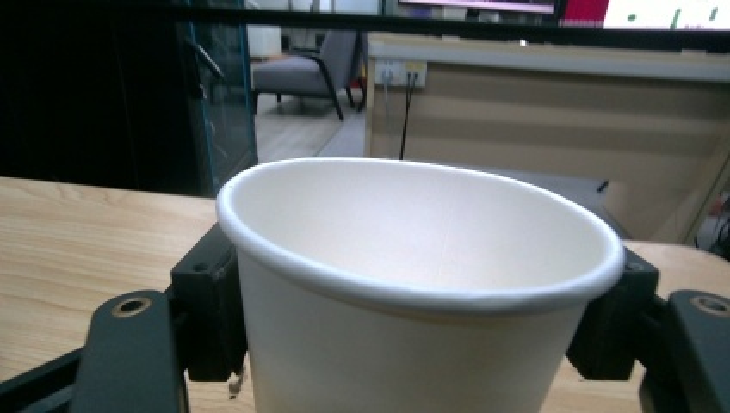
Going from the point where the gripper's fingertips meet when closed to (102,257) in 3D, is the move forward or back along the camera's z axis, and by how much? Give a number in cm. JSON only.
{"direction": "forward", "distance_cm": 12.3}

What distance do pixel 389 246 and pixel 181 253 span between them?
176 millimetres

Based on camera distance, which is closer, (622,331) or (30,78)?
(622,331)

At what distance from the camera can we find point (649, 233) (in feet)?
5.028

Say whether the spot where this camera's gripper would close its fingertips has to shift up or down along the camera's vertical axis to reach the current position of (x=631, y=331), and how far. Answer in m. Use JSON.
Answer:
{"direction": "down", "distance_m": 0.018}

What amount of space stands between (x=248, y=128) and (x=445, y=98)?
1105mm

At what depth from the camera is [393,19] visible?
837 millimetres

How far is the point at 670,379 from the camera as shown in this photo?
6.4 centimetres

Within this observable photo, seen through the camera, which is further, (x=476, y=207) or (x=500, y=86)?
(x=500, y=86)

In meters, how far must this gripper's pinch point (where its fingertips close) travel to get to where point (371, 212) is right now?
0.012

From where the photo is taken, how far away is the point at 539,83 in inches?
47.52

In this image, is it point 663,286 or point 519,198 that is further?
point 663,286

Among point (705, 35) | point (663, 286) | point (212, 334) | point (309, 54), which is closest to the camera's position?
point (212, 334)

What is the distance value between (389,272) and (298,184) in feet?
0.145

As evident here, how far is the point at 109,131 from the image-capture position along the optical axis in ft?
3.728

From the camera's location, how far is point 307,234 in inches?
4.18

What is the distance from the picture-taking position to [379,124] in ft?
4.399

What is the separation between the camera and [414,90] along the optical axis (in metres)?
1.274

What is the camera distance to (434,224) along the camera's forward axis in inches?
4.79

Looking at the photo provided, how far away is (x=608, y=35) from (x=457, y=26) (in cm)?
32.2

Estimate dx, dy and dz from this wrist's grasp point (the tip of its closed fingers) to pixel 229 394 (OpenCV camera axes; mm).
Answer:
(-64, 71, 41)

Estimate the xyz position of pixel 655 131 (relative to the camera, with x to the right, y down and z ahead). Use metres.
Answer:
(0.962, -0.246, 1.226)

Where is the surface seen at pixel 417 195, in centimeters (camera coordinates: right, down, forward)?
(1.7, -0.3, 12.2)

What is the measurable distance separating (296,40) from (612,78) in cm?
345.5

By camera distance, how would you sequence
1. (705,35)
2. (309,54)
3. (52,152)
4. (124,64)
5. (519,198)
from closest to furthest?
(519,198) < (705,35) < (124,64) < (52,152) < (309,54)

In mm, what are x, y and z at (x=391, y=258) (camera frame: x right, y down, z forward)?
(9, 18, 124)

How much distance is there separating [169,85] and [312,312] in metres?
1.379
